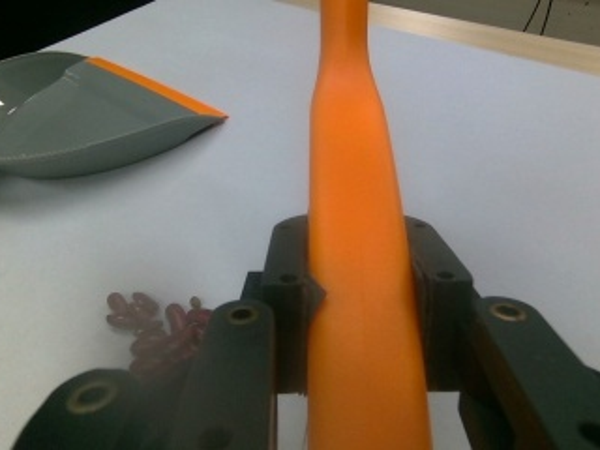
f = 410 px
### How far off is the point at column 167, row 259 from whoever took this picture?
Depth: 0.21 m.

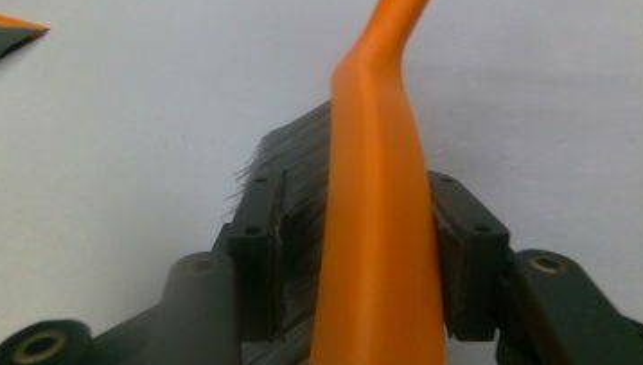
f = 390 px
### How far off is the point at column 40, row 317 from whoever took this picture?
Depth: 0.14 m.

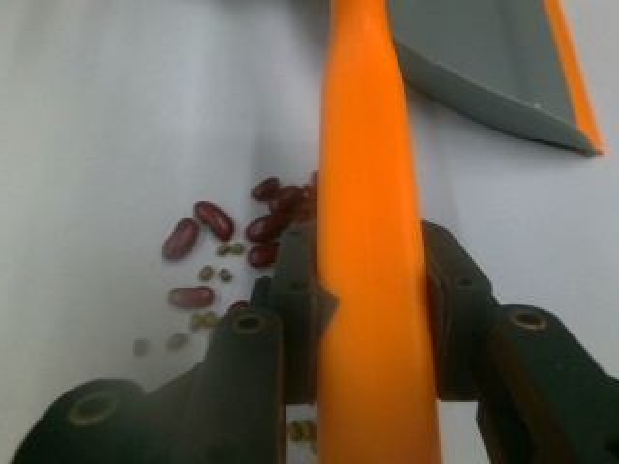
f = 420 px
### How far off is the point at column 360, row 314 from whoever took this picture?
Depth: 0.08 m.

